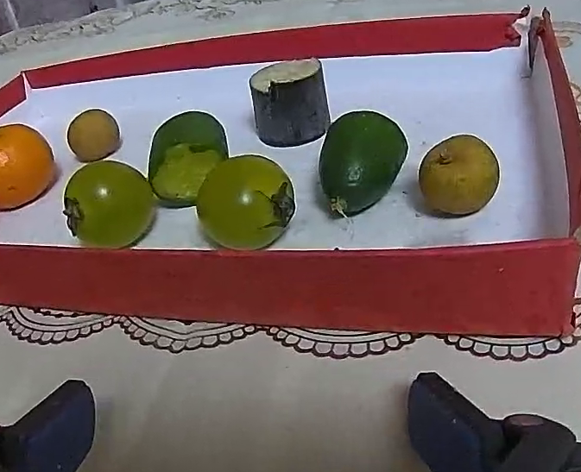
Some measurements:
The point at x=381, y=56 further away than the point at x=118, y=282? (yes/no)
yes

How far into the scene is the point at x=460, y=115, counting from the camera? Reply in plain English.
The estimated depth of the point at x=460, y=115 from the camera is 28.9 cm.

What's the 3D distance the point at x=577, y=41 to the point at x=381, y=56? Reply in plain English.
The actual distance between the point at x=577, y=41 and the point at x=381, y=56 is close to 13.6 cm.

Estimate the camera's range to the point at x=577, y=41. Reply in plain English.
From where the picture was taken, the point at x=577, y=41 is about 35.8 cm away.

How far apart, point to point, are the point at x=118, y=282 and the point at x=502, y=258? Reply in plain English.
The real-world distance between the point at x=118, y=282 and the point at x=502, y=258 is approximately 11.7 cm.

